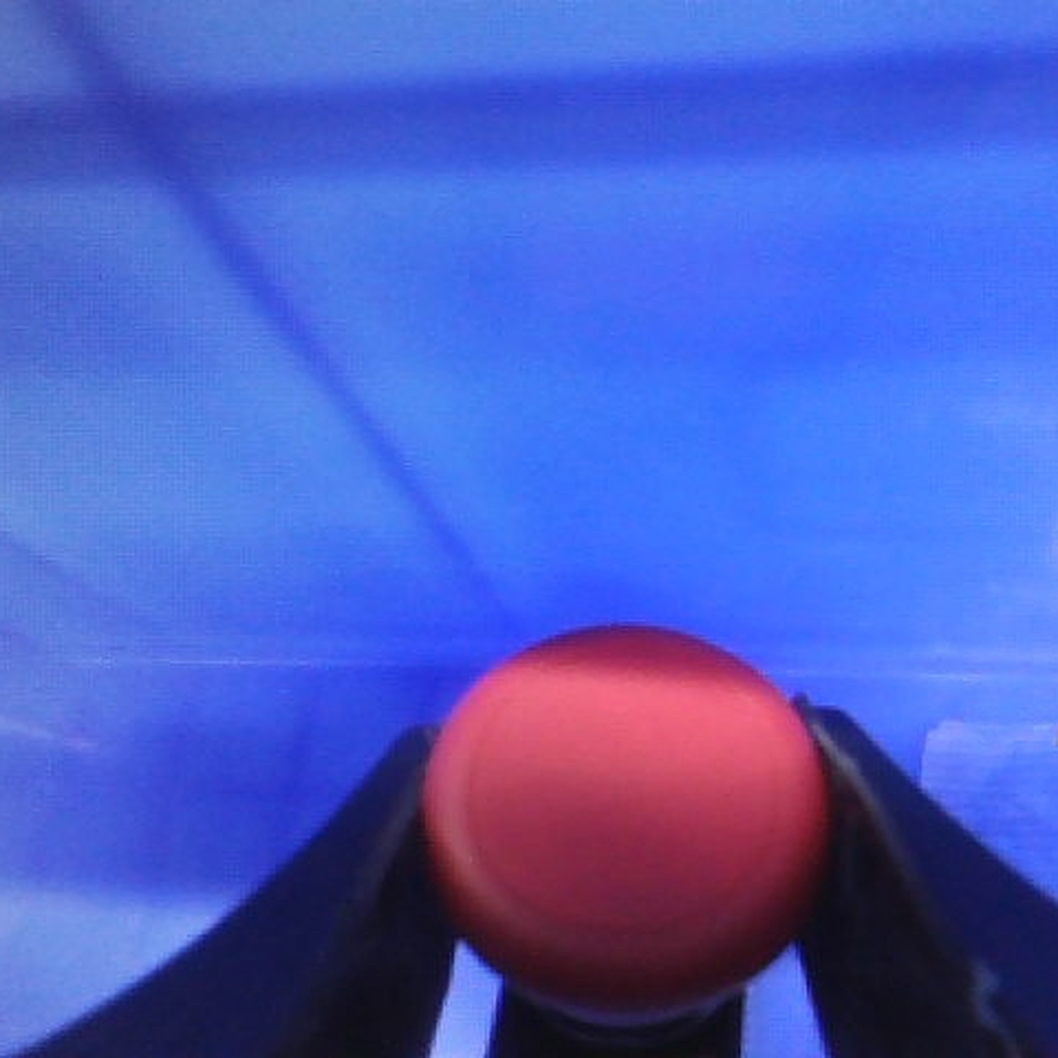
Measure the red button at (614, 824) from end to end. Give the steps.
Real size ≈ 3.4 cm
Edge pixels: (440, 883), (816, 758)
Apparent size = √((816 - 440)² + (883 - 758)²) = 396 px
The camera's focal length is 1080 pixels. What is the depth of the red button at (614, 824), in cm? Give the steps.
Depth = focal length × real size / apparent size = 1080 × 3.4 / 396 = 9.3 cm
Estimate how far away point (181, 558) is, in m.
0.15
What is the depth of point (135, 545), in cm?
14.6
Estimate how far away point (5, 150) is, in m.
0.08
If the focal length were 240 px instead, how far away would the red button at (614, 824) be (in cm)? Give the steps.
Depth = focal length × real size / apparent size = 240 × 3.4 / 396 = 2.1 cm
